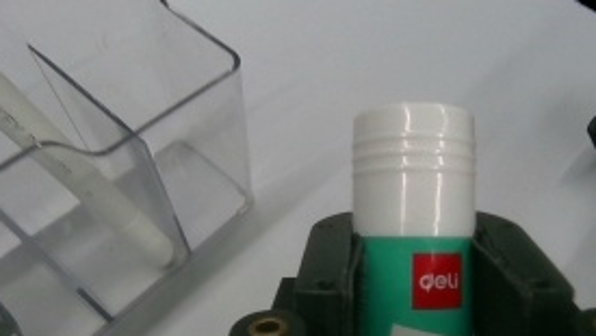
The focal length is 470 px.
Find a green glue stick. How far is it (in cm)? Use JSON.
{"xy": [415, 213], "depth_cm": 8.4}
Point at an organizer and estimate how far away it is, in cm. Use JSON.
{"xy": [126, 74], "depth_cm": 19.1}
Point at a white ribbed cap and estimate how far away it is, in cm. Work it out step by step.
Pixel: (415, 135)
Edge pixels: (413, 102), (413, 235)
Span in the image = 235 - 102 = 133 px
Physical span ~ 2.4 cm
Distance = focal length * physical span / span in the image = 470 * 2.4 / 133 = 8.5 cm
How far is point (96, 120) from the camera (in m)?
0.161
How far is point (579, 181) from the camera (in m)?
0.266
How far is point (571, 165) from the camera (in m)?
0.270
